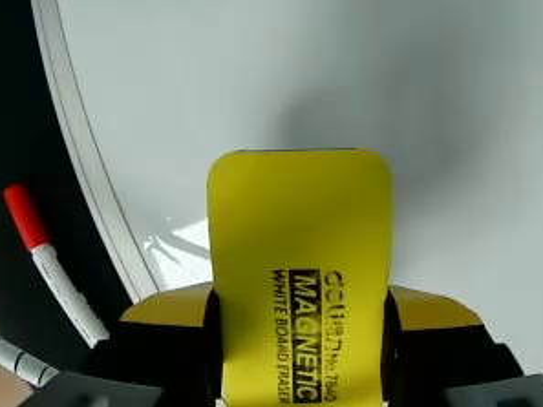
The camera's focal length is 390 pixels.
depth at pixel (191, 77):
7 inches.
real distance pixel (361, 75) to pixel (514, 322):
6 inches.
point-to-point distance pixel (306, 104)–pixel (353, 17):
2 inches.
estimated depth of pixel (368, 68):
7 inches.
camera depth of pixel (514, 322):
7 inches.
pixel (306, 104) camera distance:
7 inches.
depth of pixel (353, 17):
6 inches.
